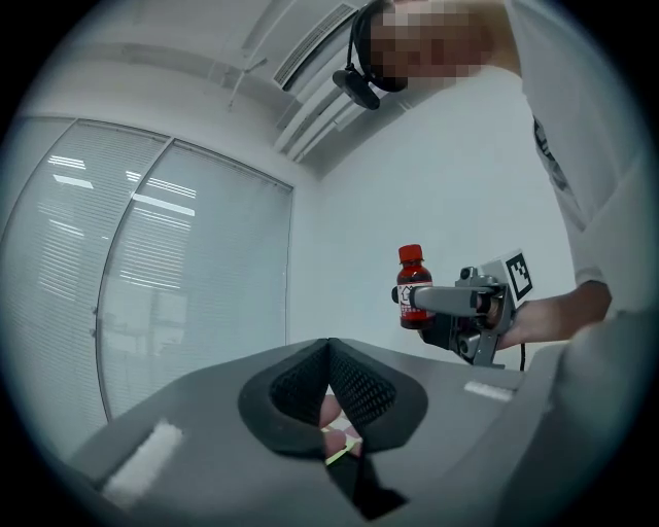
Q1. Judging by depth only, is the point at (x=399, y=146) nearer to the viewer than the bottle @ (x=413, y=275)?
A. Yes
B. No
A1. B

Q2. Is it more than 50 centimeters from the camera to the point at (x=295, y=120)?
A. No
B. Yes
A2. B

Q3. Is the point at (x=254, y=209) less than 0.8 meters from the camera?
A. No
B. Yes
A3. A

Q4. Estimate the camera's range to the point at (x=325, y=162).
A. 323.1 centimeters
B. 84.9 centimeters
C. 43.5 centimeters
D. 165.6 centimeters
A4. D

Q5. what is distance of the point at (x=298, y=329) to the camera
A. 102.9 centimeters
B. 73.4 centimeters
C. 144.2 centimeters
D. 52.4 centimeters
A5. A

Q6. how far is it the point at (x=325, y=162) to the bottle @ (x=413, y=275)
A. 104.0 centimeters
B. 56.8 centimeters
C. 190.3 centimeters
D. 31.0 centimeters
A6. C

